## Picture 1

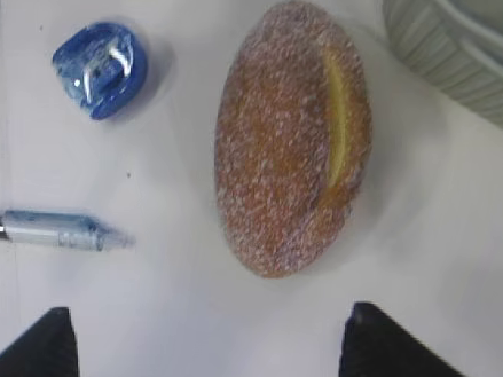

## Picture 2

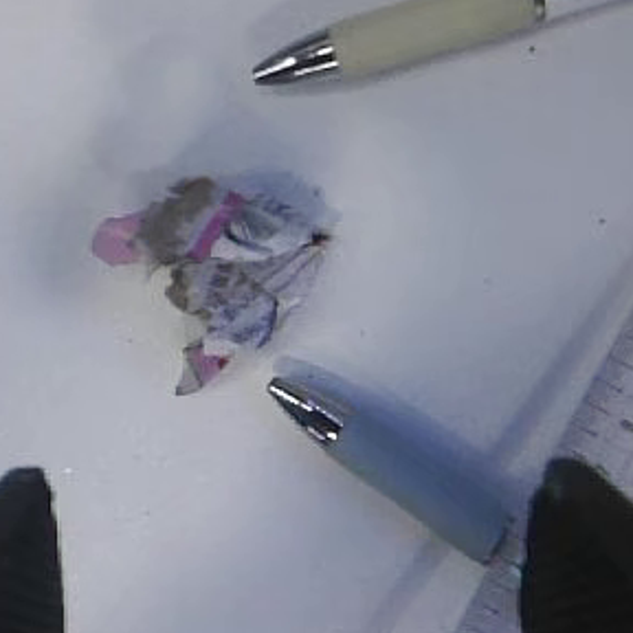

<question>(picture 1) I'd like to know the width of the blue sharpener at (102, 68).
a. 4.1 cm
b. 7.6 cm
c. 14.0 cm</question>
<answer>a</answer>
